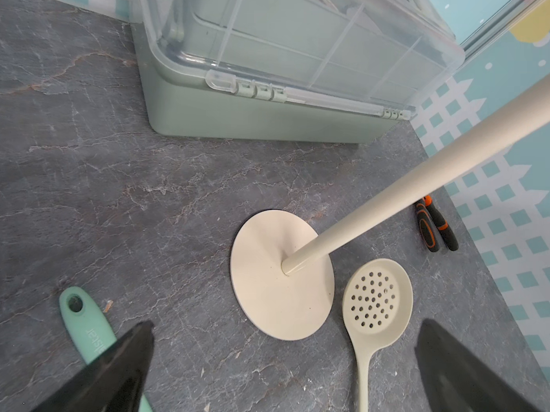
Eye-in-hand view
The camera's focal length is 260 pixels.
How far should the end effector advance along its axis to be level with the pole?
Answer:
5.7 cm.
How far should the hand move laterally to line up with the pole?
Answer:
Right 11.4 cm.
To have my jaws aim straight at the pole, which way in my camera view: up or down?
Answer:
Up.
